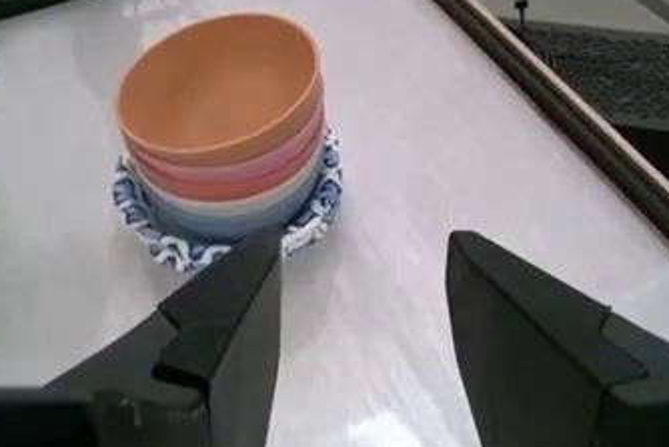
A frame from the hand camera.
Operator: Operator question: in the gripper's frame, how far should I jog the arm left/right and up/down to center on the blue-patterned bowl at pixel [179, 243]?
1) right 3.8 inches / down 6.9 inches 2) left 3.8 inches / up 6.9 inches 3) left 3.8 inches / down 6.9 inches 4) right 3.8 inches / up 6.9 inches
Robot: 3
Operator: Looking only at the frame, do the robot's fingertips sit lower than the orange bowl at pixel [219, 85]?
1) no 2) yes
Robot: 2
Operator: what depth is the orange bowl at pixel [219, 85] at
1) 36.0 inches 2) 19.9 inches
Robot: 2
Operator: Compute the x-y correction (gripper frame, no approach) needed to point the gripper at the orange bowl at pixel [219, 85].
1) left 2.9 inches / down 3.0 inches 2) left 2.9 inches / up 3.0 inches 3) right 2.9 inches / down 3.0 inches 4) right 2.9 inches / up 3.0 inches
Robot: 1
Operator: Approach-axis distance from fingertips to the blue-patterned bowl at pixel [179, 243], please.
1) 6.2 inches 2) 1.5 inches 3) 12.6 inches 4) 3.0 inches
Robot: 3
